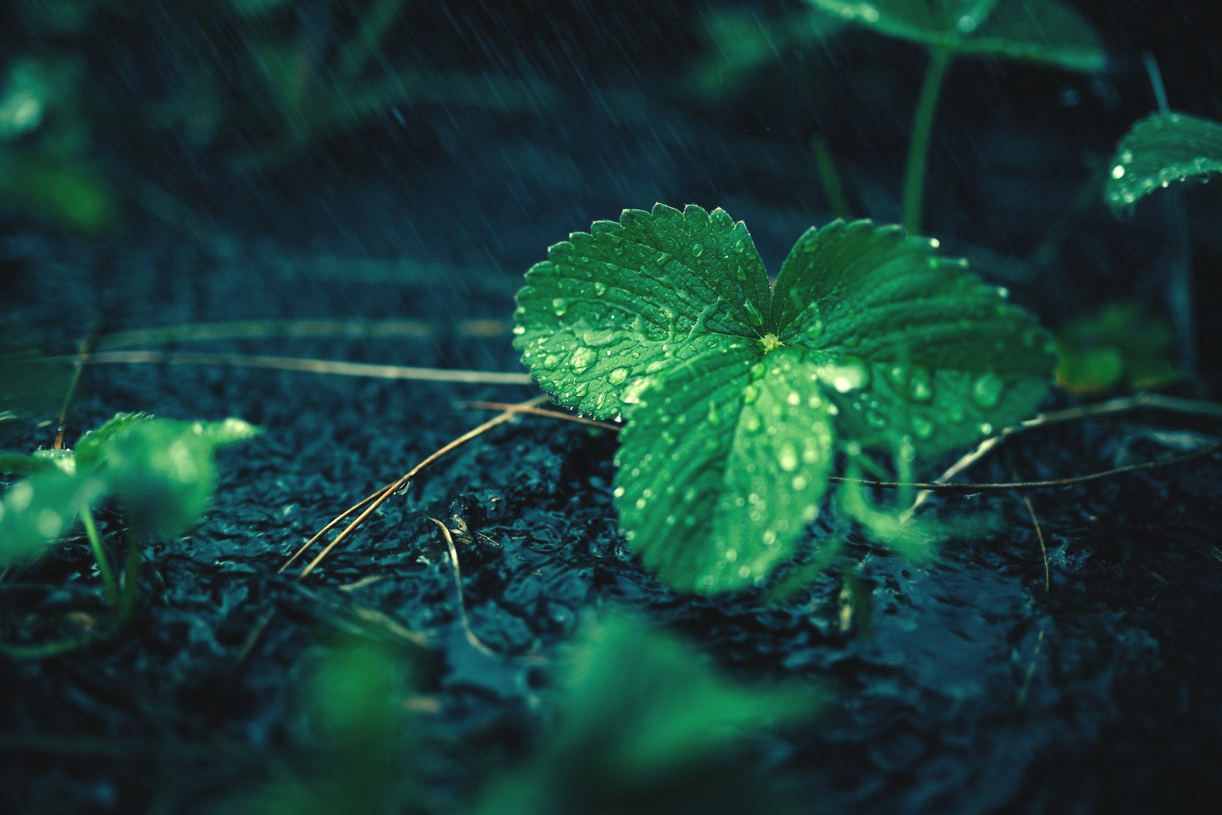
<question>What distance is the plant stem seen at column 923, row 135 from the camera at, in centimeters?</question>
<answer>around 18.5 cm</answer>
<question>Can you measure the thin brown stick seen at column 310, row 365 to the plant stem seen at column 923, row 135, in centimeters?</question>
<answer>around 14.3 cm</answer>
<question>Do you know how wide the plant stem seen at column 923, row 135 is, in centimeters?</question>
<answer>around 0.3 cm</answer>
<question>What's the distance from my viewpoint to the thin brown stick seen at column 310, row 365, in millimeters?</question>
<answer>around 181 mm</answer>
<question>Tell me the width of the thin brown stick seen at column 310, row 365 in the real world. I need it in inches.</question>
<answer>around 0.1 in</answer>
